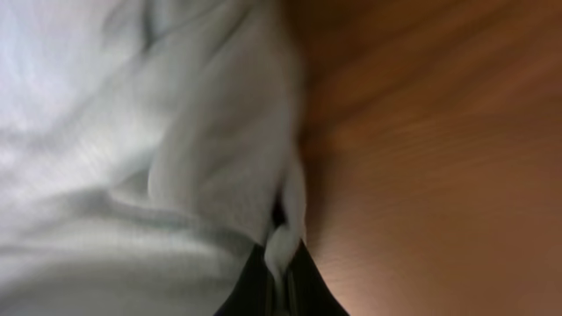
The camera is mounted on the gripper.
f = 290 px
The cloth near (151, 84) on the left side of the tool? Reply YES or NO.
YES
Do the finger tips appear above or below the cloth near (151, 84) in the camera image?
below
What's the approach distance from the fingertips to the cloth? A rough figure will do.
78 mm
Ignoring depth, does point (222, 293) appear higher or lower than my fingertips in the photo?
lower
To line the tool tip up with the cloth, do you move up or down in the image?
up
